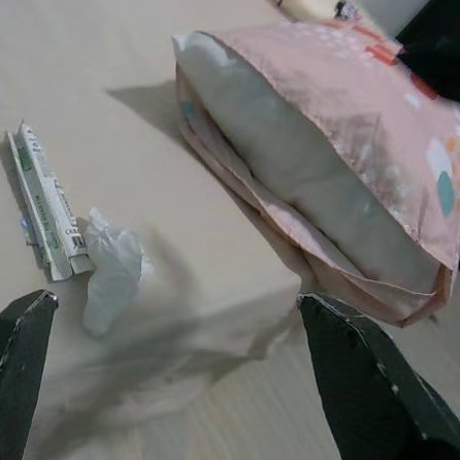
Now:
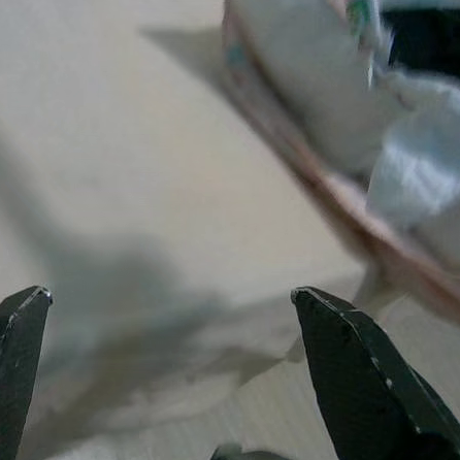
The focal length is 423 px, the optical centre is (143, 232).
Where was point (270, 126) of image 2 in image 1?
[221, 165]
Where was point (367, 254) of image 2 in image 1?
[303, 265]
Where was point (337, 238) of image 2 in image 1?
[277, 256]
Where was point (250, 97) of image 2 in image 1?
[203, 141]
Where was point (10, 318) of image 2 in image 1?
on the gripper
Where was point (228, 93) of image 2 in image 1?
[185, 139]
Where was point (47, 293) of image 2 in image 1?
on the gripper
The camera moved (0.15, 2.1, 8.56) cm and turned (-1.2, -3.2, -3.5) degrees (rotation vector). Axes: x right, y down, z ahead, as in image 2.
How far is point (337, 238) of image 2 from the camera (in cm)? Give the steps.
Same point in image 1: (277, 256)
Lens distortion: small
With the camera's turn undone = (277, 256) rotated by (1.2, 3.2, 3.5) degrees = (302, 257)
Shift in x = 302 - 337 = -35 px
Pixels from centre = 302 - 143 = 159 px
Depth = (focal length * move right - pixels from centre * move ahead) / shift = (423 * 0.15 - 159 * 8.56) / (-35) = (63.45 - 1361.04) / (-35) = -1297.59 / (-35) = 37.1 cm
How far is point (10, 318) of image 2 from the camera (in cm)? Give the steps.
Same point in image 1: it moves with the camera, so can't triangulate
Depth ≈ 8.7 cm
